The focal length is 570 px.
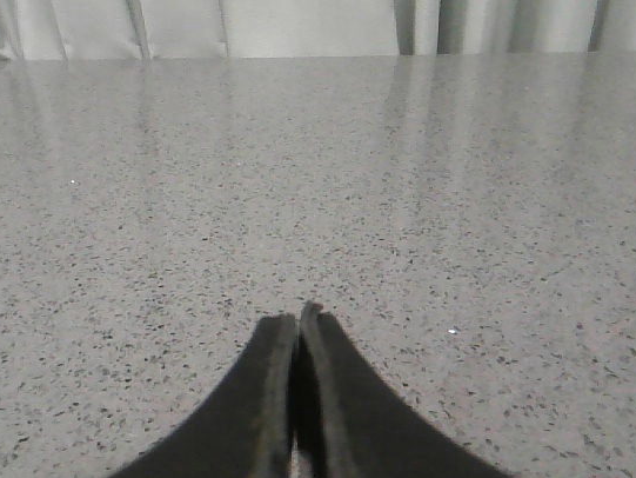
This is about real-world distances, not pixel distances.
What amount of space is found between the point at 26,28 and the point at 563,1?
1.951 feet

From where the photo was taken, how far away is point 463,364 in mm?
215

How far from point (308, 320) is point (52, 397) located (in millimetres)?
128

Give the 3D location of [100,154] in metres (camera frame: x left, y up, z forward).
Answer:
(0.150, 0.058, 0.392)

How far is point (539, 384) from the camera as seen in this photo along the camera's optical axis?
0.21 m

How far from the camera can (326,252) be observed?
282mm

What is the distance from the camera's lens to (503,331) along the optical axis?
231 millimetres

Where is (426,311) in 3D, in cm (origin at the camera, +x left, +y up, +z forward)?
(-4.5, -3.0, 24.1)

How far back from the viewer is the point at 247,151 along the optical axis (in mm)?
399

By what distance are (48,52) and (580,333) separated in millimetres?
626

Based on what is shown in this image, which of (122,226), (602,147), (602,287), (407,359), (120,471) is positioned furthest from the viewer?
(602,147)

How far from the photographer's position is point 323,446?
0.08 m

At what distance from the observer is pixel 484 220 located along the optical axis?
0.31 m

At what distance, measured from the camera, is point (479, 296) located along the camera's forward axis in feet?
0.82

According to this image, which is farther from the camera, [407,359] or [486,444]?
[407,359]

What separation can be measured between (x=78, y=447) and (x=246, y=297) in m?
0.09

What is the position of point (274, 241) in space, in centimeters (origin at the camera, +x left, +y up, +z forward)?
(2.2, -0.1, 29.0)

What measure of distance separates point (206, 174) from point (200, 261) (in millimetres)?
104

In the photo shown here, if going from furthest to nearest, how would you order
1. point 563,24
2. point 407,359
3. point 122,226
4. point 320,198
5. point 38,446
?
point 563,24, point 320,198, point 122,226, point 407,359, point 38,446

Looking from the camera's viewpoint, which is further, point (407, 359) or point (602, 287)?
point (602, 287)

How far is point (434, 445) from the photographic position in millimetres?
74

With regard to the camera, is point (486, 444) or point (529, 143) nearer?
point (486, 444)

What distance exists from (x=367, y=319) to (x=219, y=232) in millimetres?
101
